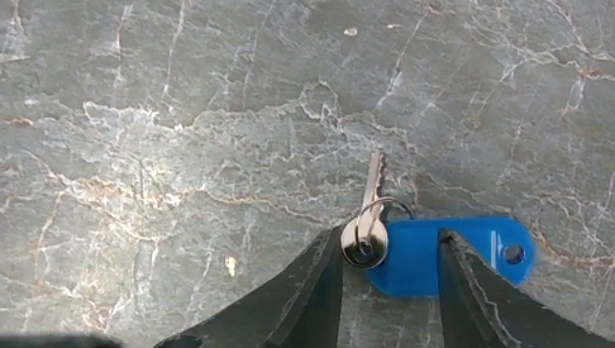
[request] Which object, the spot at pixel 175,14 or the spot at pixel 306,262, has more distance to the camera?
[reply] spot at pixel 175,14
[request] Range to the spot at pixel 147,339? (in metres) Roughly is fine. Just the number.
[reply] 0.16
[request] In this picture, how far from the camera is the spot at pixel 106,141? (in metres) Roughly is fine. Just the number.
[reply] 0.16
